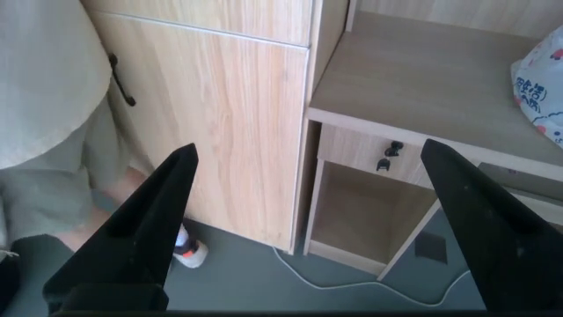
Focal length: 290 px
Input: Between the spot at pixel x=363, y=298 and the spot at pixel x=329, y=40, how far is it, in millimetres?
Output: about 860 mm
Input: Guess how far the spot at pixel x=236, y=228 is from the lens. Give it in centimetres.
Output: about 107.1 cm
